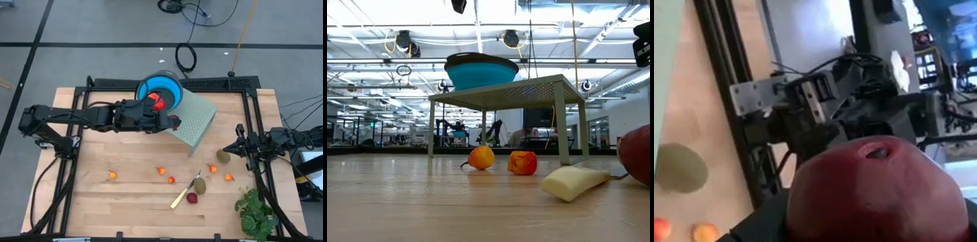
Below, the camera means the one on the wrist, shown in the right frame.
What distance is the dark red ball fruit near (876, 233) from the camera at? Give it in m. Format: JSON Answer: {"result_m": 0.072}
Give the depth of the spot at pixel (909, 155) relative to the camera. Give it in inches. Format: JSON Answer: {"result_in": 3.3}
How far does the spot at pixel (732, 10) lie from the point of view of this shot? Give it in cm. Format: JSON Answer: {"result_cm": 63.0}
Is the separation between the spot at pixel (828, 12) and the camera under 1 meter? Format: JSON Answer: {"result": false}
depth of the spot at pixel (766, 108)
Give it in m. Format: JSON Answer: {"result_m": 0.657}
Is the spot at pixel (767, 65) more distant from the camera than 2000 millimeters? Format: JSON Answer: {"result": false}
